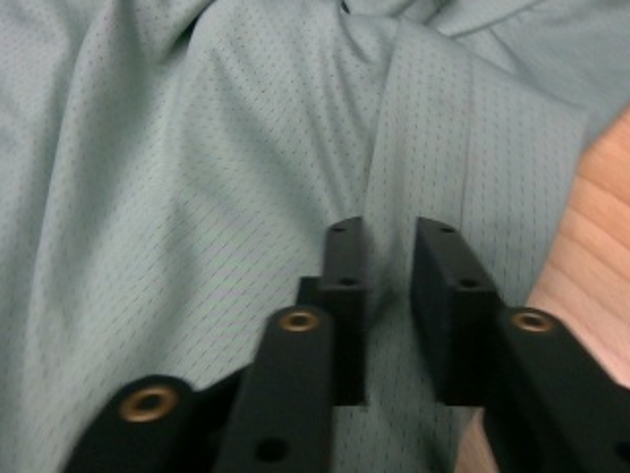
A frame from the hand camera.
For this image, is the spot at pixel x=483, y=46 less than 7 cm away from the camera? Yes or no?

no

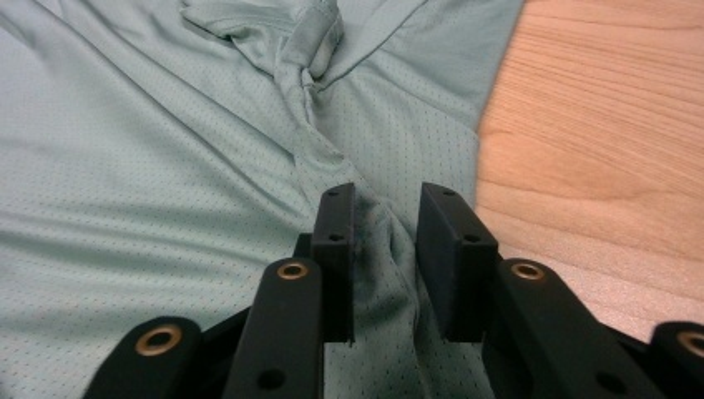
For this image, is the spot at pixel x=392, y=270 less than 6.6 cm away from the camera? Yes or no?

no

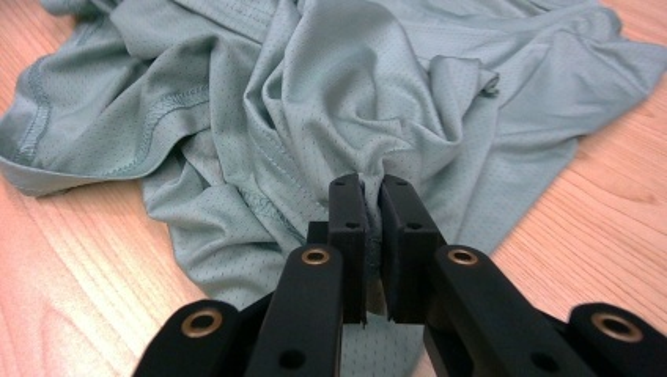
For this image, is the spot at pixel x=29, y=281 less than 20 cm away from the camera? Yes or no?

yes

